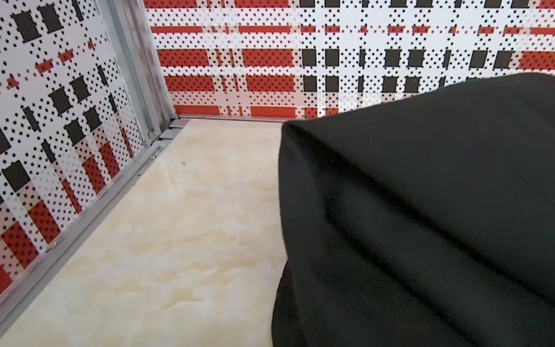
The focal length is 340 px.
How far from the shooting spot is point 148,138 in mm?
520

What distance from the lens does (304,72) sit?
1.560 feet

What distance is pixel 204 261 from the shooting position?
0.924ft

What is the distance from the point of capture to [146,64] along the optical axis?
48.7cm

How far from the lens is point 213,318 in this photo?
0.239m

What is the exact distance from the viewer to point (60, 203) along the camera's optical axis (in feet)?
1.320

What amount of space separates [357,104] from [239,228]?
26.9 cm

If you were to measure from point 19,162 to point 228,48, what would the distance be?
259 mm

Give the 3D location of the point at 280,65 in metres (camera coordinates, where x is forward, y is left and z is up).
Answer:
(0.477, -0.008, 0.135)

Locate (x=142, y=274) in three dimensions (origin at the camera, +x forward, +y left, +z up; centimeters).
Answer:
(27.9, 10.2, -7.4)

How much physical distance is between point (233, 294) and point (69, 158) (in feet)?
0.880

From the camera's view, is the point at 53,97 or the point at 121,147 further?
the point at 121,147

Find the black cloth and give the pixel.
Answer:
[462, 207]

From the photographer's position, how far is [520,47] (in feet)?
1.312

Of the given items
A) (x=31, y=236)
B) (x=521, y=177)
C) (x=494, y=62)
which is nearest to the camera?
(x=521, y=177)

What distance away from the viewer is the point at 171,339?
0.231 meters

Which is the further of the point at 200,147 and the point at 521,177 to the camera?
the point at 200,147

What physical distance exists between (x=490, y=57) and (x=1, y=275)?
57.1cm
